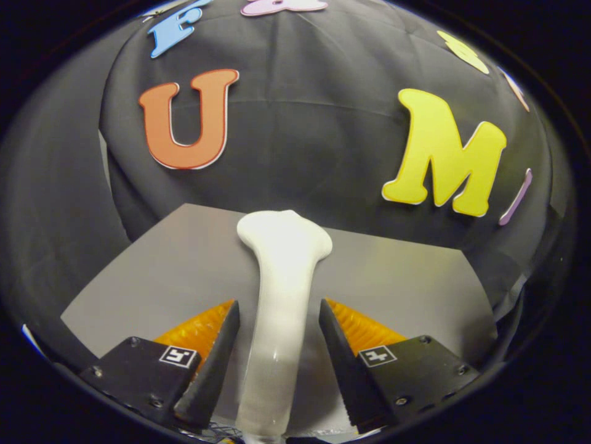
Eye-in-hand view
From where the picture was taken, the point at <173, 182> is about 18.5 inches away.
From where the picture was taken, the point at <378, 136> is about 13.9 inches away.
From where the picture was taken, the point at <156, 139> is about 15.1 inches away.
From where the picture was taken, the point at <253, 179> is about 17.4 inches away.
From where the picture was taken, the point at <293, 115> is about 13.8 inches away.
